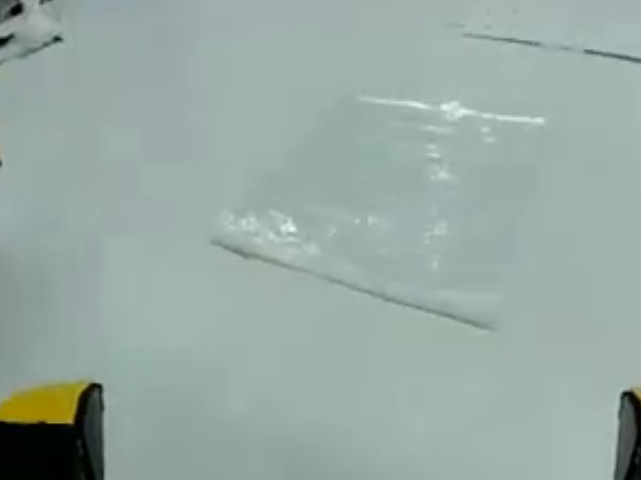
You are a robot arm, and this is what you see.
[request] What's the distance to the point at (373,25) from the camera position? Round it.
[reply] Approximately 58 cm.
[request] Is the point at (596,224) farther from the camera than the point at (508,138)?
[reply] no
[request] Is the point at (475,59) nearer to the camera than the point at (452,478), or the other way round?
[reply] The point at (452,478).
